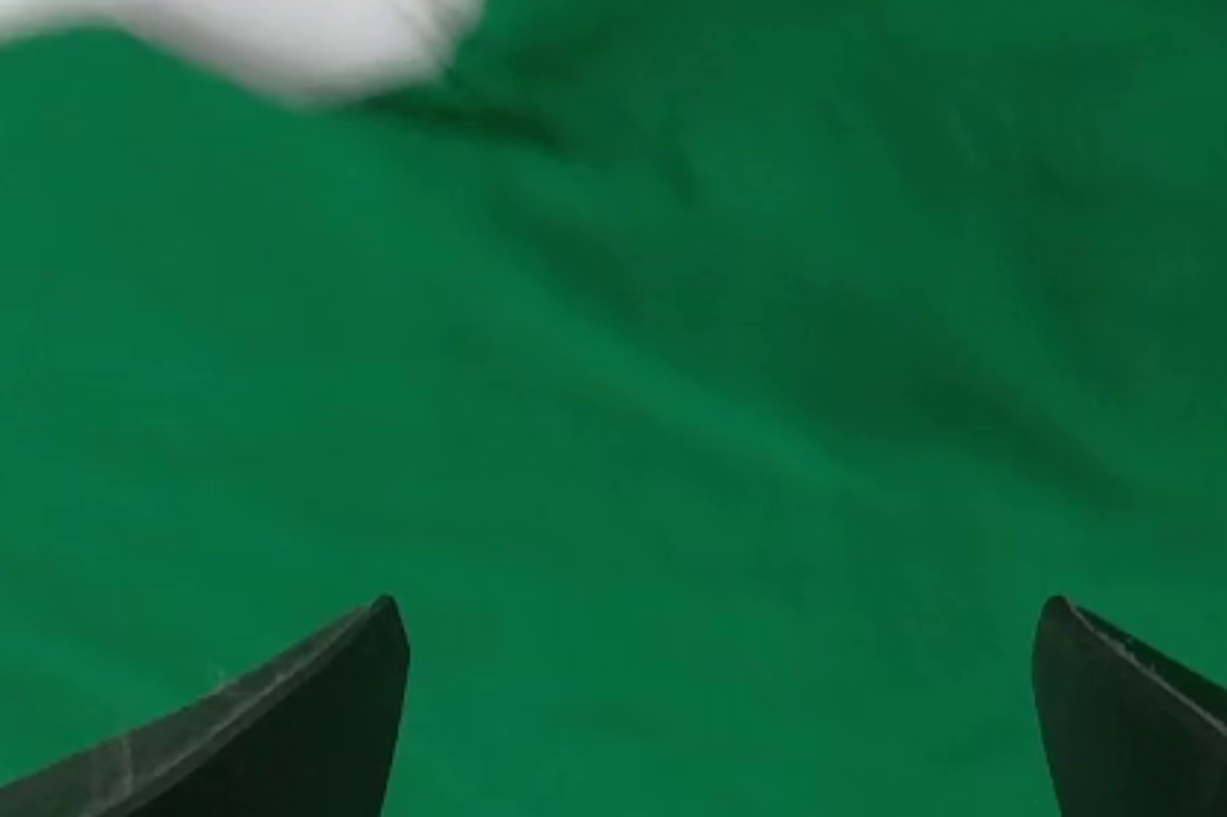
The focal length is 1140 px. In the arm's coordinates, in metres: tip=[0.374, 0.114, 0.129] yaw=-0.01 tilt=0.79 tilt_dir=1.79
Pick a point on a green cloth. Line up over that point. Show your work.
Green cloth: pixel (952, 199)
Where the gripper would land: (824, 524)
Gap right in the image ≈ 0.027 m
Gap up in the image ≈ 0.069 m
Image right, in the arm's axes = (cos(yaw), sin(yaw)) = (cos(-0.01), sin(-0.01)) = (1.000, -0.010)
Image up, in the arm's axes = (-sin(yaw), cos(yaw)) = (0.010, 1.000)
Move = gap right · image right + gap up · image up = 0.027 · (1.000, -0.010) + 0.069 · (0.010, 1.000) = (0.028, 0.069) m
Target = tip + move = (0.374, 0.114) + (0.028, 0.069) = (0.402, 0.183) m
Length of the move = √(0.028² + 0.069²) = 0.074 m
Already lined up (within 0.02 m)? 0.074 ≥ 0.02, so no
